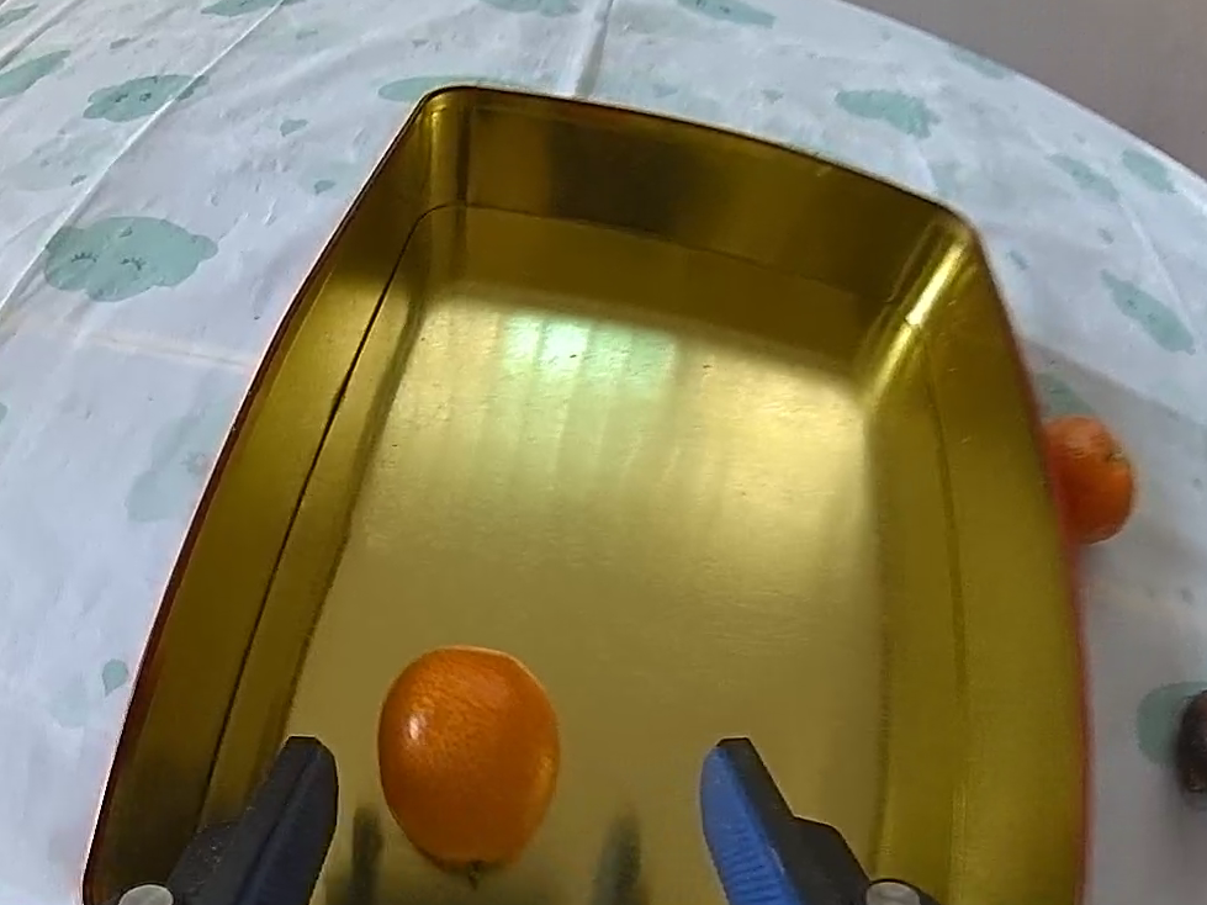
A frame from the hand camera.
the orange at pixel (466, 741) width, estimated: 32 millimeters
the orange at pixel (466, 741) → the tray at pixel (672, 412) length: 117 millimeters
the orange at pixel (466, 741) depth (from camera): 129 millimeters
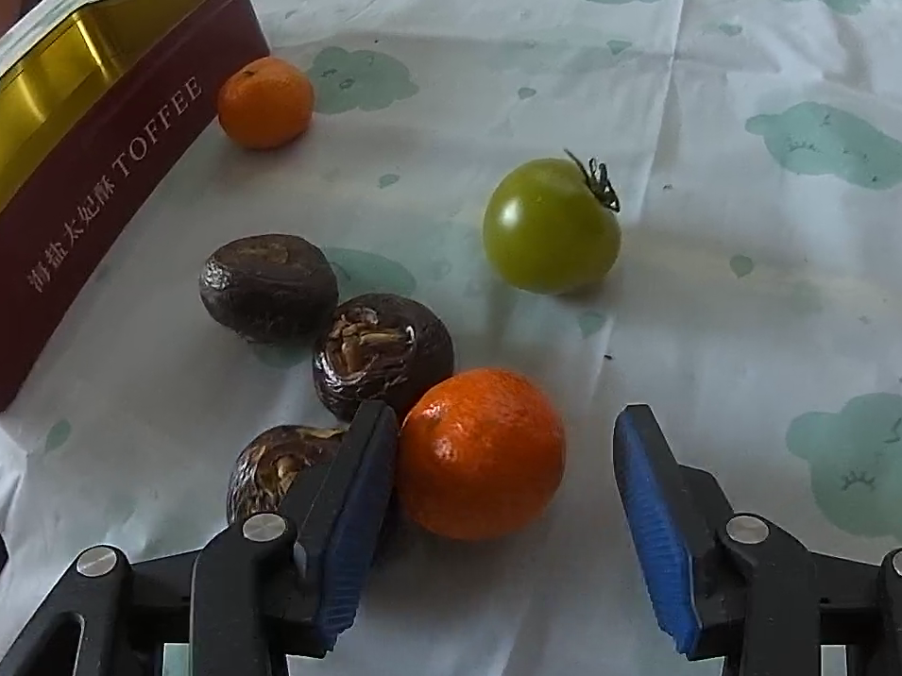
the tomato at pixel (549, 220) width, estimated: 36 millimeters
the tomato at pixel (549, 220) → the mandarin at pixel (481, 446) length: 64 millimeters
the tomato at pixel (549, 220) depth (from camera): 145 millimeters
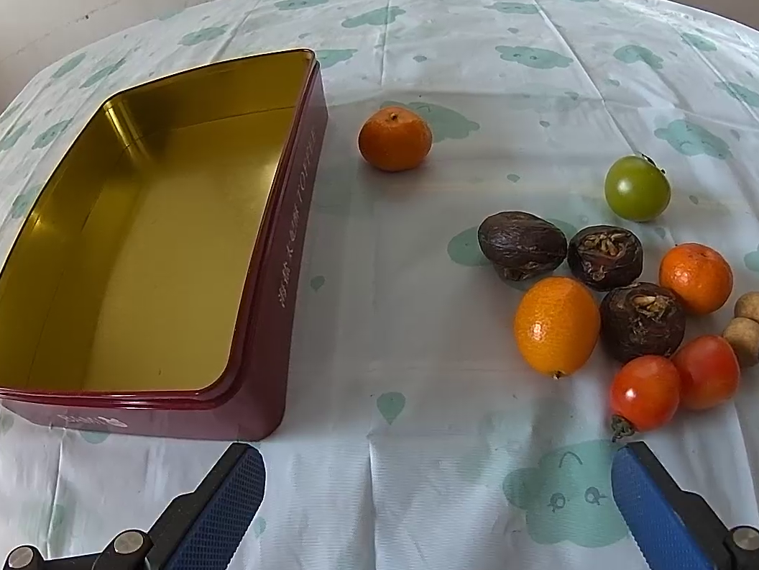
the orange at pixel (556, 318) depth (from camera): 165 millimeters
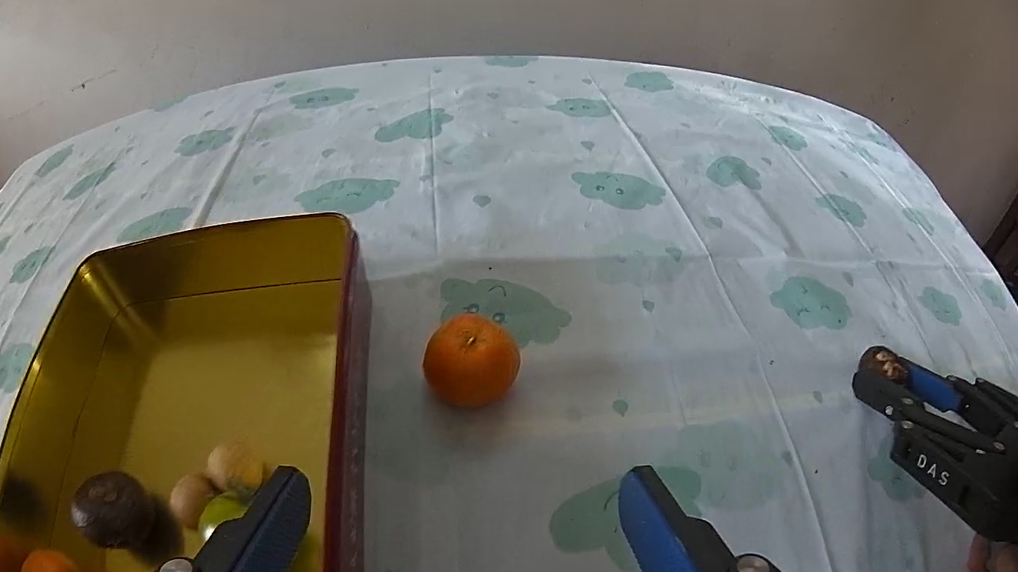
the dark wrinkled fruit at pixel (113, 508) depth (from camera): 150 millimeters
